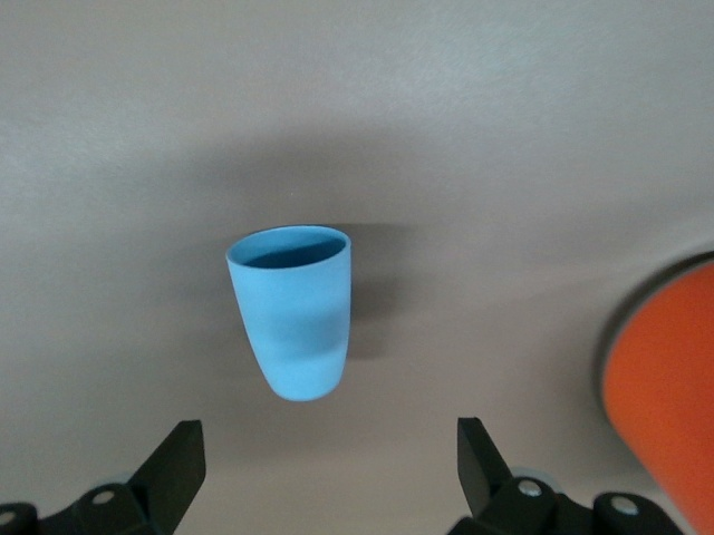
The distance separating the cup seen at (295,314) from the fingertips is 4 inches.
Relative to my fingers, the orange can seen at (664,412) is on my right.
